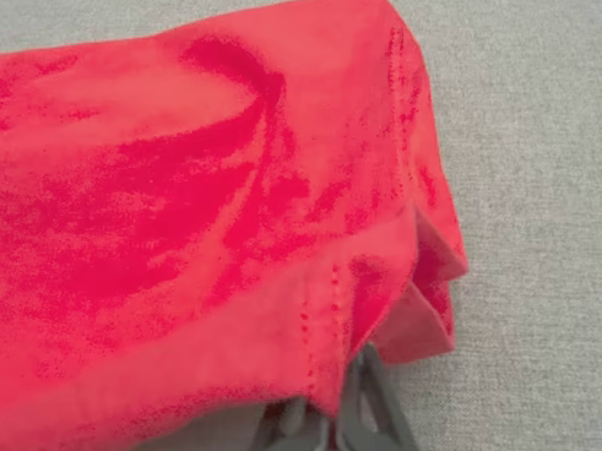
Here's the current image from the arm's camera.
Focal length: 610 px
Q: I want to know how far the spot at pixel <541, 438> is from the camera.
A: Around 16.1 centimetres.
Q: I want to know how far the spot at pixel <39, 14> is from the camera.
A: Around 35.4 centimetres.
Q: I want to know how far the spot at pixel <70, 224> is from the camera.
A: Around 20.6 centimetres.
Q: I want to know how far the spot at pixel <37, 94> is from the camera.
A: Around 26.2 centimetres.
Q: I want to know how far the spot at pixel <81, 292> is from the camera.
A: Around 19.4 centimetres.
